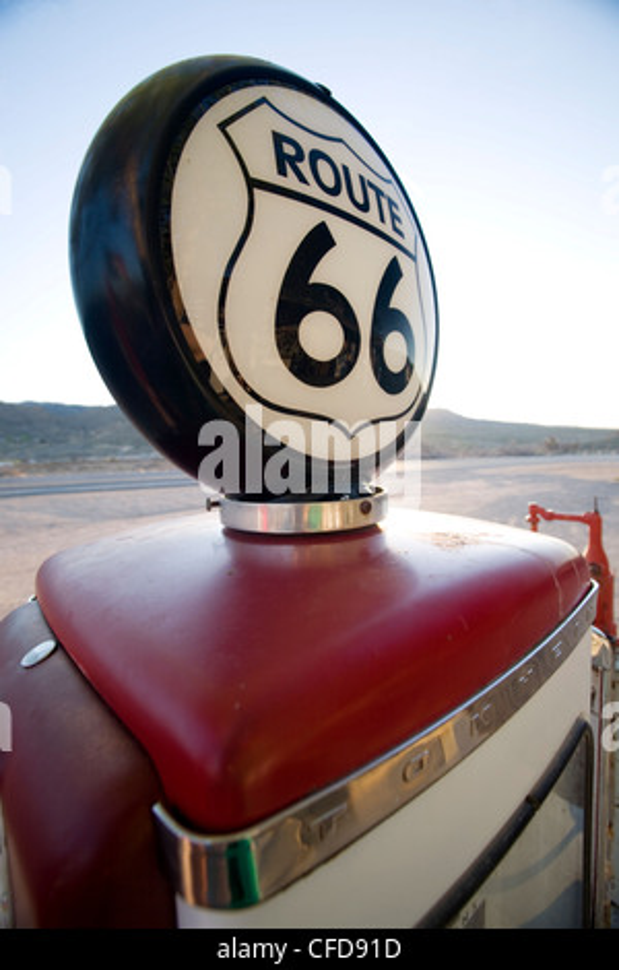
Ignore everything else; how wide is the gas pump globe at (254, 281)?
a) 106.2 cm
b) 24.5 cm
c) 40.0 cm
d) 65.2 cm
c
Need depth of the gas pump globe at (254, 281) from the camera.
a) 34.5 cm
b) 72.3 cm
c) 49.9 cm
c
